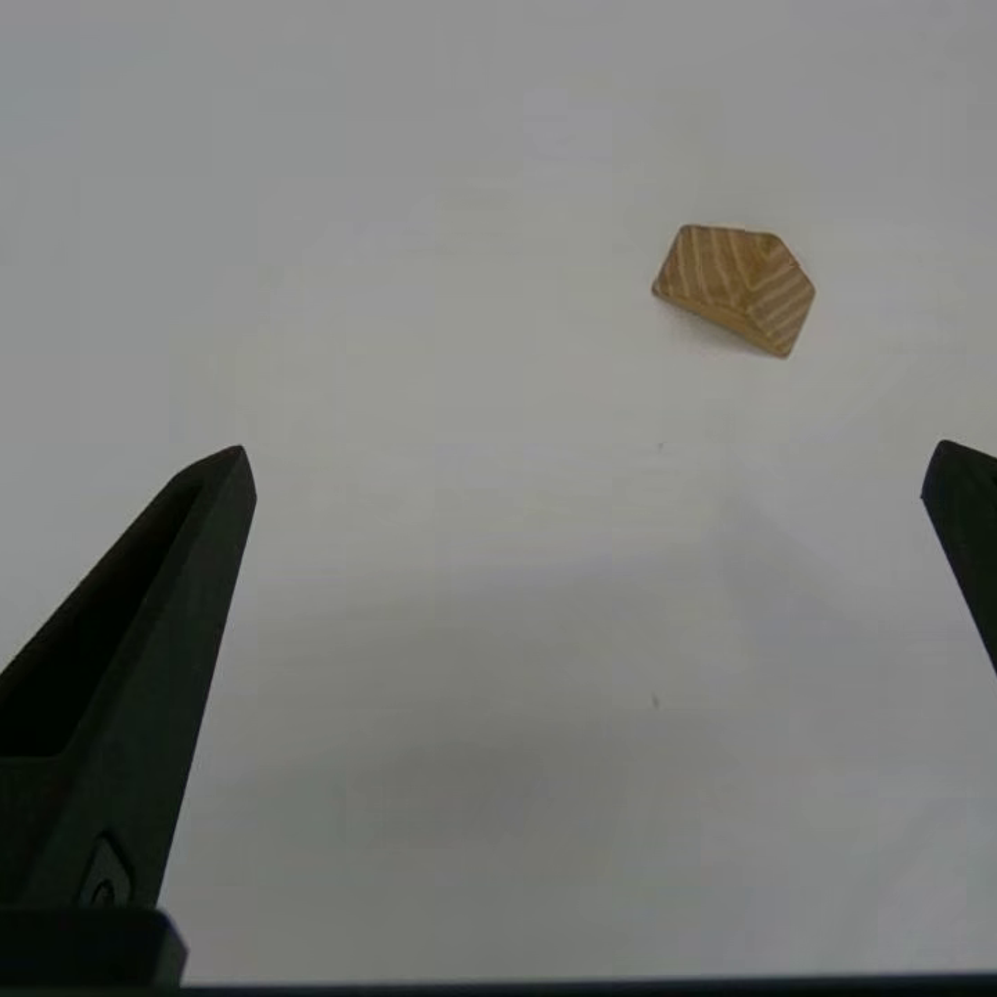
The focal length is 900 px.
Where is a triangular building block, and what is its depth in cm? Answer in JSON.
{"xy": [735, 290], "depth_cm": 26.6}
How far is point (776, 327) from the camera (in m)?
0.28
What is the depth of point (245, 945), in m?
0.27
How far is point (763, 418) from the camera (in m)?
0.28
